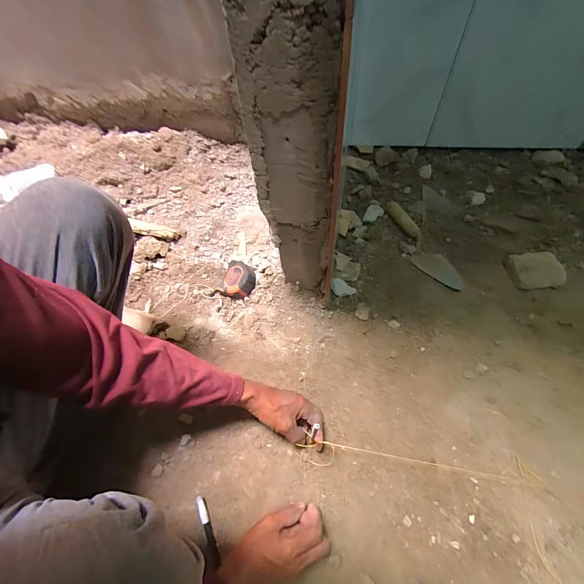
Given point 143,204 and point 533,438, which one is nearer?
point 533,438

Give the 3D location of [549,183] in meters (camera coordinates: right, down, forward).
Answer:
(0.820, -0.345, 0.895)

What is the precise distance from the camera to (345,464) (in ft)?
1.648

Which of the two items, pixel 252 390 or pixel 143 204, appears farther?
pixel 143 204

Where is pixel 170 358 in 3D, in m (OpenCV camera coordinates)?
(-0.169, 0.092, 0.391)

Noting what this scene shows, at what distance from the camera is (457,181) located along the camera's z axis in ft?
3.075

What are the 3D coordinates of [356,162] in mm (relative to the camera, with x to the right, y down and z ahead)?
(235, -474, 1032)

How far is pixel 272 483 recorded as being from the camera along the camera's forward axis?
18.77 inches

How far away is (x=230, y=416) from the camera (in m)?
0.525

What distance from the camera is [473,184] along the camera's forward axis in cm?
92.7

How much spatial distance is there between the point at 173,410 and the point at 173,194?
76.5cm

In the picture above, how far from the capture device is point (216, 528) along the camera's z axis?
43.9cm

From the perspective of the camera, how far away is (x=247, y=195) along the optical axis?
38.14 inches

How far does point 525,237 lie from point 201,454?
3.158ft

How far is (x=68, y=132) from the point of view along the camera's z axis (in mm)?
1203

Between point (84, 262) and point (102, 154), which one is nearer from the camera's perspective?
point (84, 262)

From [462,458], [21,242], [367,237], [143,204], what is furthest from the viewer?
[143,204]

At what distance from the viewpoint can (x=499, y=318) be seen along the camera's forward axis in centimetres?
65.2

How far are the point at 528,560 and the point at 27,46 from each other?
1928 millimetres

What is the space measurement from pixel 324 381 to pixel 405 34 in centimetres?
96.9

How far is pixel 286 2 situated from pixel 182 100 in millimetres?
1036

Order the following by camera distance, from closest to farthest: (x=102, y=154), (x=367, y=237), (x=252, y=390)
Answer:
(x=252, y=390), (x=367, y=237), (x=102, y=154)

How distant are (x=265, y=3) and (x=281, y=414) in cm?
50.4
